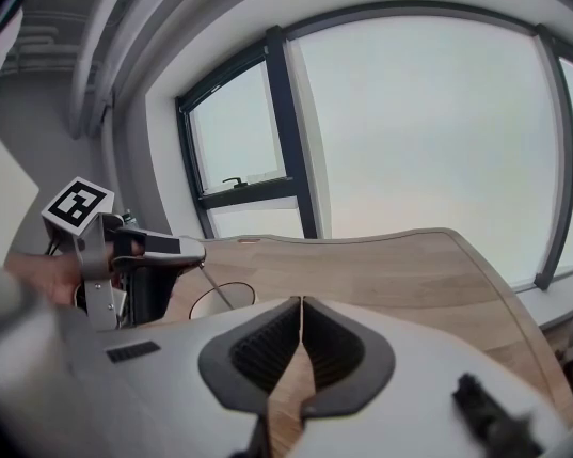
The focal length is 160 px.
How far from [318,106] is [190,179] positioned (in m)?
1.066

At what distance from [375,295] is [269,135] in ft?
3.040

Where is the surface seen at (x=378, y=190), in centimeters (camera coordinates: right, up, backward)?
(45.1, 18.7, -70.5)

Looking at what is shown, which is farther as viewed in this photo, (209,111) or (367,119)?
(209,111)

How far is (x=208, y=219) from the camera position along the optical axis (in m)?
1.308

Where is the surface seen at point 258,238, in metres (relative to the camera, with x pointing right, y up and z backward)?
(-0.109, -0.038, -0.632)

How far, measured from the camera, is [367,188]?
0.726 metres

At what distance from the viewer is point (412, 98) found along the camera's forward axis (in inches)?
18.30

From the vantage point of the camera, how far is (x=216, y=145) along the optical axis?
3.399 feet

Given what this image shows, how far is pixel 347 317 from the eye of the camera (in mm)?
79

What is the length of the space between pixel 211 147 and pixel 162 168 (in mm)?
391

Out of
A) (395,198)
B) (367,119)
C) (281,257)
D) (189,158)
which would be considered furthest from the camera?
(189,158)

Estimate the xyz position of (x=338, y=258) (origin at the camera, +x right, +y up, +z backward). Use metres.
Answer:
(0.123, -0.072, -0.368)

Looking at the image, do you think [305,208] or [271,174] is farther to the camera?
[271,174]

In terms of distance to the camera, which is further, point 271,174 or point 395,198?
point 271,174

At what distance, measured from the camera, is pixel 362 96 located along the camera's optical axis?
0.565 m

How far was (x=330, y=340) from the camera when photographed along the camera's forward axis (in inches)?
3.11

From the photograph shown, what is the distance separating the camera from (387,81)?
482 millimetres

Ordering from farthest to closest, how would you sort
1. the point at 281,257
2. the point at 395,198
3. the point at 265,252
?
the point at 395,198
the point at 265,252
the point at 281,257

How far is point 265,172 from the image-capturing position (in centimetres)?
95.4

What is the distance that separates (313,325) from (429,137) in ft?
2.891

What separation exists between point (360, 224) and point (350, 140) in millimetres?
440

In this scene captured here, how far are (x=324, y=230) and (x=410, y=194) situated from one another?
1.592 ft
